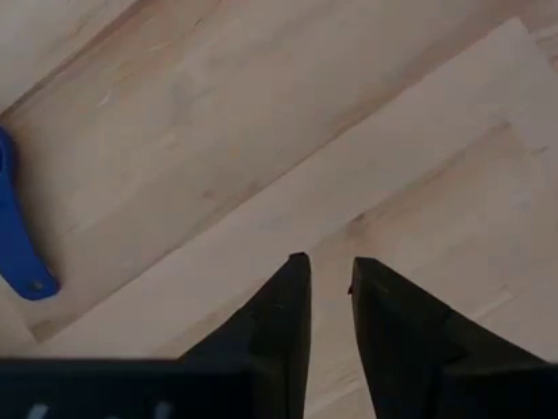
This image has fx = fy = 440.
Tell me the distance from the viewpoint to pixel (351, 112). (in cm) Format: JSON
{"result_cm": 25.6}
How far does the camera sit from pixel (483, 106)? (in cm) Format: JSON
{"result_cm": 24.4}
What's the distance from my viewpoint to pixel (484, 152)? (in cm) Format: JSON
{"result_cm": 24.8}
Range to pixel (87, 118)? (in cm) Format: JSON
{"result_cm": 28.1}
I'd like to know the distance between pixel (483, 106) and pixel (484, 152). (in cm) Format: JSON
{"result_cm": 2.6}
